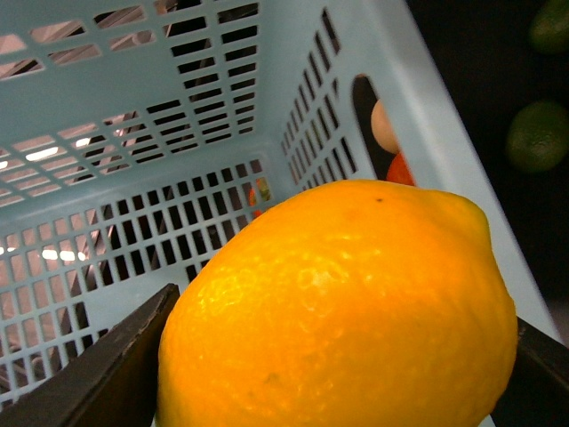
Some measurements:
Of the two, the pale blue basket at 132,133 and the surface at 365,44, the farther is the pale blue basket at 132,133.
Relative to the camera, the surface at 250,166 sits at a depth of thirty-two centimetres.
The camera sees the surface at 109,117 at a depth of twenty-two centimetres.
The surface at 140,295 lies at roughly twenty-nine centimetres from the camera.
